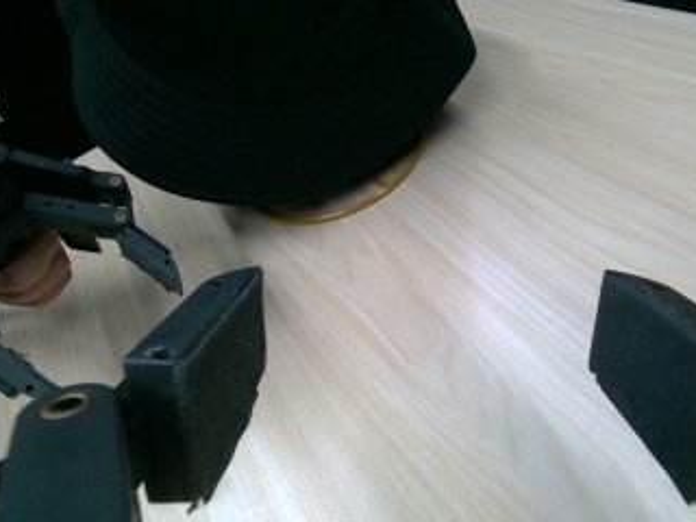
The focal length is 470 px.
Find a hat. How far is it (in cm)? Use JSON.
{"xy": [253, 103], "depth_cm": 28.1}
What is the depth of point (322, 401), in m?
0.253
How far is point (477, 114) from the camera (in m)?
0.377
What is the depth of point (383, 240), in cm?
31.7
